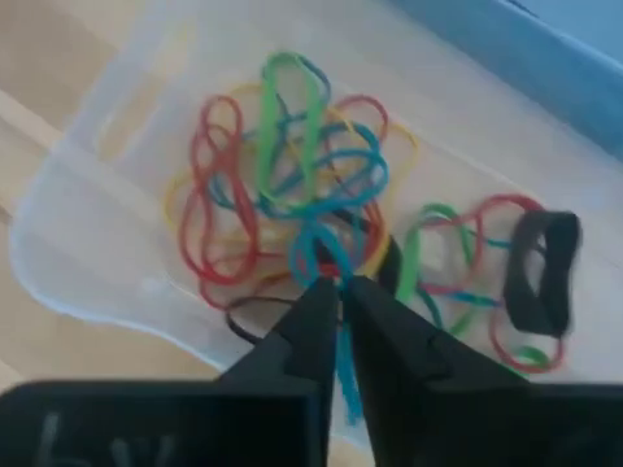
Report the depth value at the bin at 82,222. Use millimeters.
183mm
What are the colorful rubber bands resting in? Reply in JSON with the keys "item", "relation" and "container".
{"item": "rubber bands", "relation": "in", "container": "whitish translucent plastic bin"}
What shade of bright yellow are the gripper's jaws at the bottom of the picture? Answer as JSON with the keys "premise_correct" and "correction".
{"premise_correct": false, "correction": "The gripper's jaws are black or very dark, not yellow."}
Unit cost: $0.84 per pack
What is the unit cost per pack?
The unit cost is $0.84 per pack.
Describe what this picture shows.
A dark gripper reaches into a pale plastic container of tangled, colorful rubber bands and holds a blue one between its jaws.
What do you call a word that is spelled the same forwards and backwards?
A word that reads the same in both directions is called a palindrome.
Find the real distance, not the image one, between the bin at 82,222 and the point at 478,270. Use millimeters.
177mm
